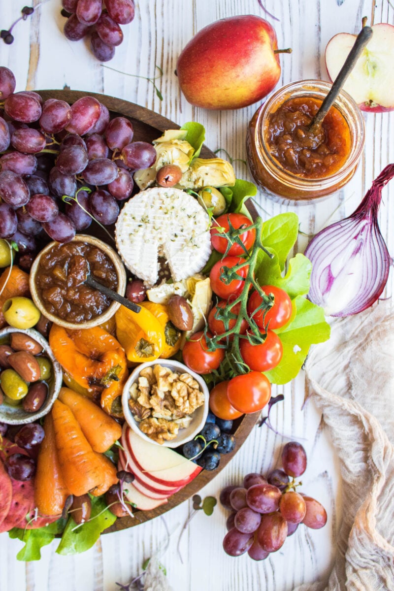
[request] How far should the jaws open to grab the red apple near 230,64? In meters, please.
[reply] 0.079m
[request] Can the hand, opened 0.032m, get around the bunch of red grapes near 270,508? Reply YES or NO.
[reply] NO
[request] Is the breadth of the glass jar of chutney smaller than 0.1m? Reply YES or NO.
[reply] YES
